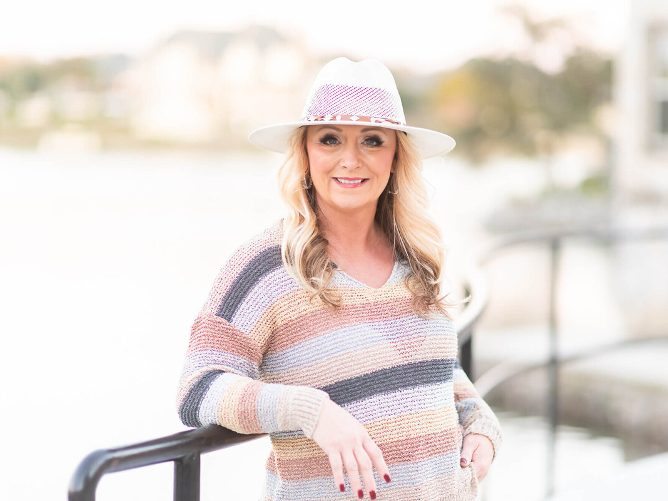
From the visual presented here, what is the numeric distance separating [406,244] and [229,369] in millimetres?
458

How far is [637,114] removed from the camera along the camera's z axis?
10.3 m

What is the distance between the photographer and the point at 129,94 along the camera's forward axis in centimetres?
3146

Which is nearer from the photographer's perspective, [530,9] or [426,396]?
[426,396]

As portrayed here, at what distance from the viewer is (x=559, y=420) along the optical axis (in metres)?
6.48

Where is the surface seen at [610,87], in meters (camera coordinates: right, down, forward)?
(7.19, -4.22, 22.62)

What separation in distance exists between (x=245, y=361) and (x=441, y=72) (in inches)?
1121

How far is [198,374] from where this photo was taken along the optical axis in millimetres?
1244

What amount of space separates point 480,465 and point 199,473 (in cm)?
57

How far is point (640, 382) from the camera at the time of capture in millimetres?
5481

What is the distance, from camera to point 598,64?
72.2 ft

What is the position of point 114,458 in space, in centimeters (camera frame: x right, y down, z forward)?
(-26, 24, 102)

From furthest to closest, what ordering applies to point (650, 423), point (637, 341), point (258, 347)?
point (650, 423) → point (637, 341) → point (258, 347)

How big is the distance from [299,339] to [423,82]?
29.1 m

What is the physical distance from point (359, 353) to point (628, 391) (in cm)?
473

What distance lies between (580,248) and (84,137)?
907 inches

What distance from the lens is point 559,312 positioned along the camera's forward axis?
382 inches

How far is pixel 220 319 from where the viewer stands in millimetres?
1290

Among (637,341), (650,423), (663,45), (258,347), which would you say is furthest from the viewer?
(663,45)

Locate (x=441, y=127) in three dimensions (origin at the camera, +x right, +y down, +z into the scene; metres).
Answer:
(3.29, -3.76, 26.73)

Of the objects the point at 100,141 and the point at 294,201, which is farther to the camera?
the point at 100,141

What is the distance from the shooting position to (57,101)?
31.5 m

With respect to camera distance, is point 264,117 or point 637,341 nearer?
point 637,341
